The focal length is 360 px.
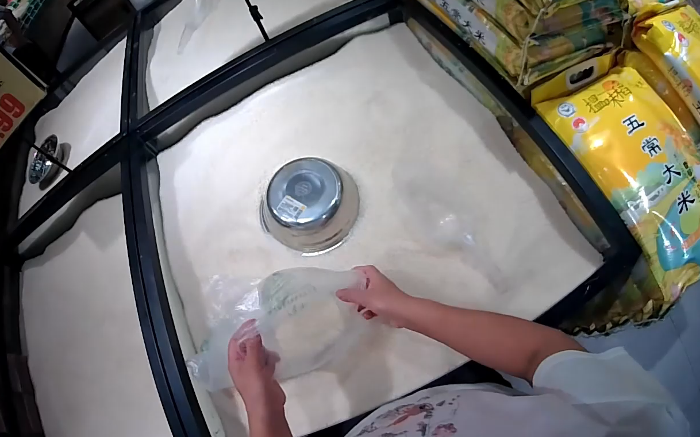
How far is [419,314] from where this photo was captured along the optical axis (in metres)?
0.455

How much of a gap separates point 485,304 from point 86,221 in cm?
109.8

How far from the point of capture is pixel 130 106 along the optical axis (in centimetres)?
80.5

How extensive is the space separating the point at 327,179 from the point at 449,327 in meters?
0.354

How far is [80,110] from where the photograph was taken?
1.091 metres

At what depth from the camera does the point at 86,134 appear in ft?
3.355

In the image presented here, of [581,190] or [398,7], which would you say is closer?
[581,190]

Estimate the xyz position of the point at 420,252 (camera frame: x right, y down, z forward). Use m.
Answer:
(0.125, 0.060, 0.622)

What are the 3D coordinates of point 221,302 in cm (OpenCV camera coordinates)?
(-22.7, 15.3, 59.4)

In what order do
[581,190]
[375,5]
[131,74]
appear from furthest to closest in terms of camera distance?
[131,74] → [375,5] → [581,190]

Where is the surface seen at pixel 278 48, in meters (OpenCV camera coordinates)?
(-0.168, -0.398, 0.751)

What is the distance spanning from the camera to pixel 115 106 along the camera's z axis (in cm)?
103.8

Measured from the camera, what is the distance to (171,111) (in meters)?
0.768

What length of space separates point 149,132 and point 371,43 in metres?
0.604

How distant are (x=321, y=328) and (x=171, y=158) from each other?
58.7cm

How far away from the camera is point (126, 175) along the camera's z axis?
0.709 m

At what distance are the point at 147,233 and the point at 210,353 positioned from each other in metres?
0.286

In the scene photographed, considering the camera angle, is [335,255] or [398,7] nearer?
[335,255]

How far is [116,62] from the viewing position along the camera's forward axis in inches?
44.98

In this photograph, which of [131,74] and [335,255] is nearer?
[335,255]

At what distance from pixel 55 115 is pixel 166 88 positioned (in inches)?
32.81

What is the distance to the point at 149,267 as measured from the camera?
611 millimetres

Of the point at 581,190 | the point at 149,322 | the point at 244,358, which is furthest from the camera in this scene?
the point at 149,322
